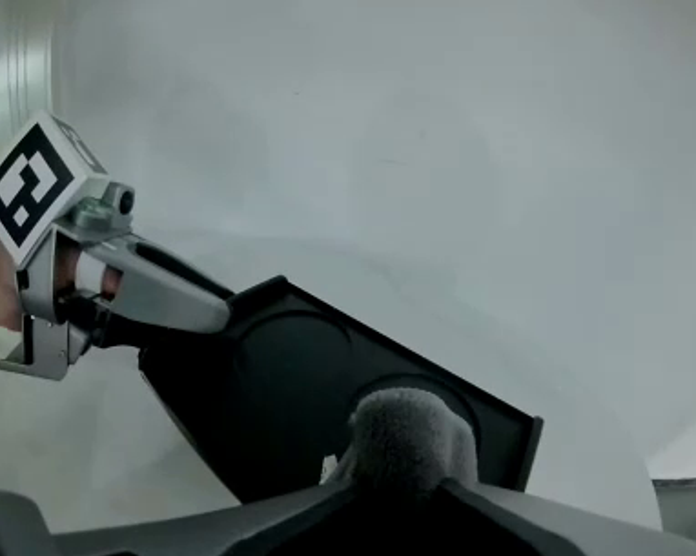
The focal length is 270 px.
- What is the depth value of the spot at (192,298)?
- 176 mm
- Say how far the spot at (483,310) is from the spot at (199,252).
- 559 mm
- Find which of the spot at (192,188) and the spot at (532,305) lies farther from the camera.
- The spot at (192,188)
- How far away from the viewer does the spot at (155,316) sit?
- 166 mm
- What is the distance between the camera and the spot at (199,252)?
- 524 mm
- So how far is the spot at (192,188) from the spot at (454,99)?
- 490 mm
